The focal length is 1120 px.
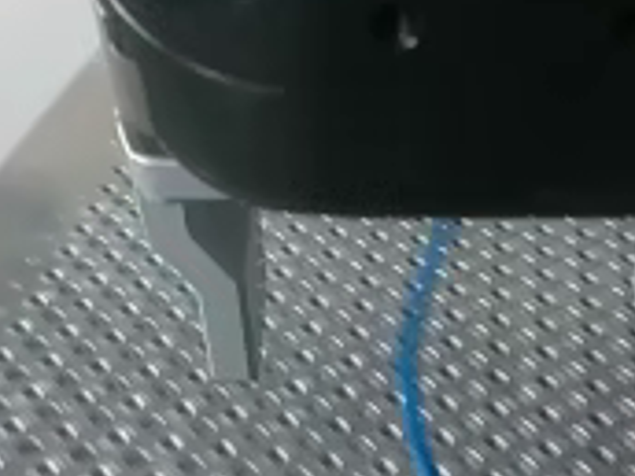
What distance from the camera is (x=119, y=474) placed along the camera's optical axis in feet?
1.31

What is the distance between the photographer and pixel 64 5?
59.68 inches

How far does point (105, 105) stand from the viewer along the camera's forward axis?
0.66 m

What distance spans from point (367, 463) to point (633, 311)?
15.7 cm

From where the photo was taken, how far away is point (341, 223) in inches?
21.71

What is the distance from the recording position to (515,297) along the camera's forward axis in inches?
19.65

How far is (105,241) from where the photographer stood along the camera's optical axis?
0.54 metres

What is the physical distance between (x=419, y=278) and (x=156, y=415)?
0.14 metres

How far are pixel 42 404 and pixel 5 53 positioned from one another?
1.23 metres

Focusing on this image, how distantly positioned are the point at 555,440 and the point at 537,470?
0.02m

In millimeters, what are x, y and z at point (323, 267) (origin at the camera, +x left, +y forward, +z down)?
(-3, 519, 14)

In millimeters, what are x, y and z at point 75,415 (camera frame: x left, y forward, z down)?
(92, 428, 68)

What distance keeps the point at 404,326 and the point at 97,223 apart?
166 millimetres

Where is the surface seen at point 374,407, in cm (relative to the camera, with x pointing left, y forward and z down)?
(-2.2, 43.4, 6.6)

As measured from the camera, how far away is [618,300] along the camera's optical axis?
0.50 metres

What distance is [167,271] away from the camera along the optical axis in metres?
0.52

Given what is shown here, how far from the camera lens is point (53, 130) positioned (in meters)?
0.63
